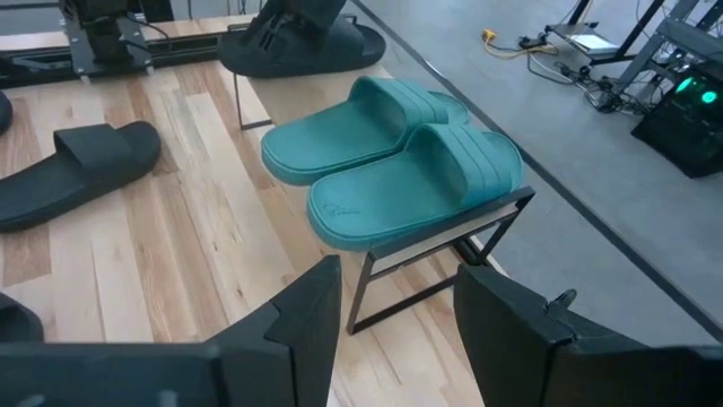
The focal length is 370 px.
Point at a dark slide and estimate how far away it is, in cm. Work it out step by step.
Position in the image: (287, 51)
Edge pixels: (219, 50), (385, 44)
Apparent size = √((385 - 219)² + (50 - 44)²) = 166 px
Real size ≈ 23.7 cm
Distance from the camera = focal length × real size / apparent size = 370 × 23.7 / 166 = 52.8 cm
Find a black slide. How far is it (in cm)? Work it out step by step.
Position in the image: (104, 157)
Edge pixels: (55, 131), (88, 202)
Apparent size = √((88 - 55)² + (202 - 131)²) = 78 px
Real size ≈ 10.4 cm
Distance from the camera = focal length × real size / apparent size = 370 × 10.4 / 78 = 49.3 cm
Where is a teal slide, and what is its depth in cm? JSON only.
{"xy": [355, 133], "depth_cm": 41.2}
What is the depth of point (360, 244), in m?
0.326
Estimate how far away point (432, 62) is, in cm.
262.3
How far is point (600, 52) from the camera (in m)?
2.739
